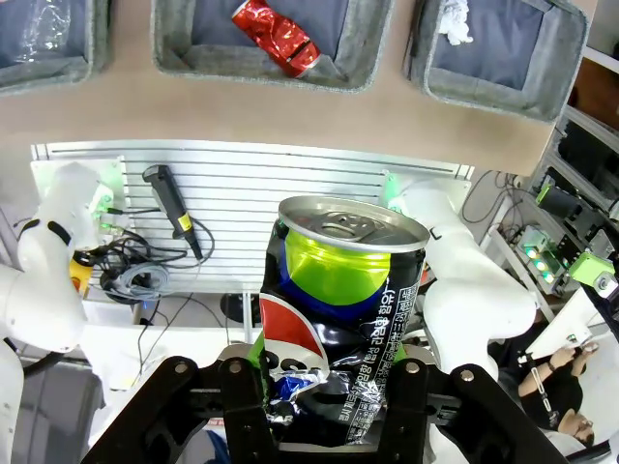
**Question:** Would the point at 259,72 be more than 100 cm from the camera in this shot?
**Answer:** No

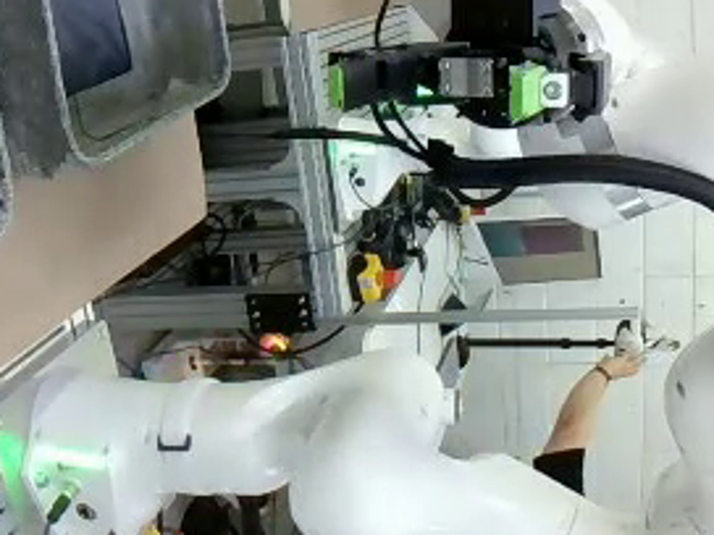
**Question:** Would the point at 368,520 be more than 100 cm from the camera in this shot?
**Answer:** No

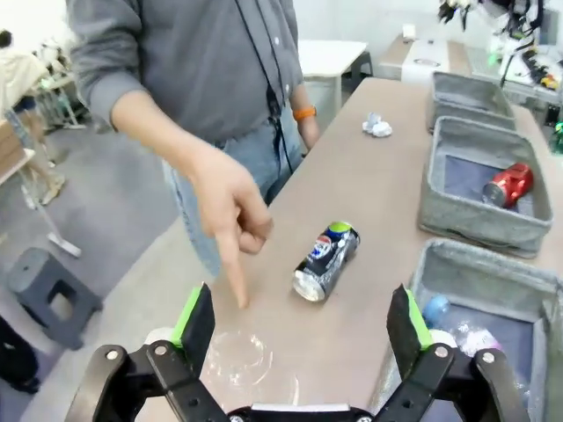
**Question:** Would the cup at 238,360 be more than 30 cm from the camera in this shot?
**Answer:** Yes

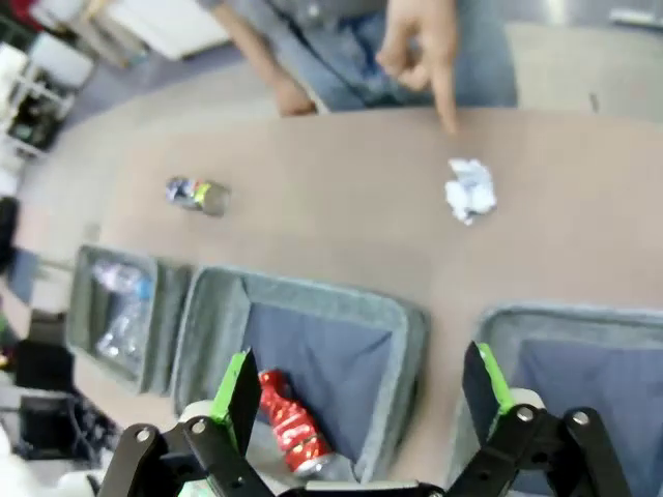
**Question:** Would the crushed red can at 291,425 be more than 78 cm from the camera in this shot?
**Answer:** No

